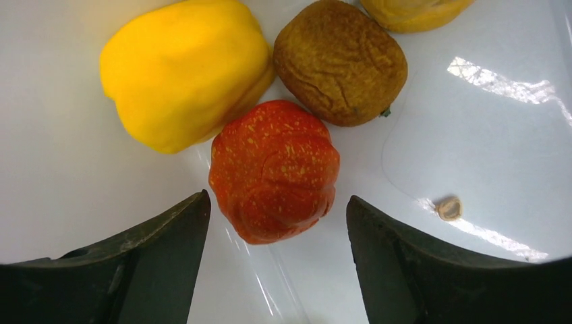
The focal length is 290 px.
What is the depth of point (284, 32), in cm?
14.3
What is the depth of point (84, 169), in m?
0.161
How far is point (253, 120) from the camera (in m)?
0.149
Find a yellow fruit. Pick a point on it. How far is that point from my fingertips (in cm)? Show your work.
Where the fingertips would meet: pixel (276, 201), depth: about 14.9 cm
Yellow fruit: pixel (187, 71), depth: about 14.4 cm
Ahead = object depth - fingertip depth = 14.4 - 14.9 = -0.5 cm
Right of the fingertips: about -4.4 cm
Down from the fingertips: about -6.5 cm
Distance = sqrt(ahead^2 + right^2 + down^2) = sqrt((-0.5)^2 + (-4.4)^2 + (-6.5)^2) = 7.9 cm
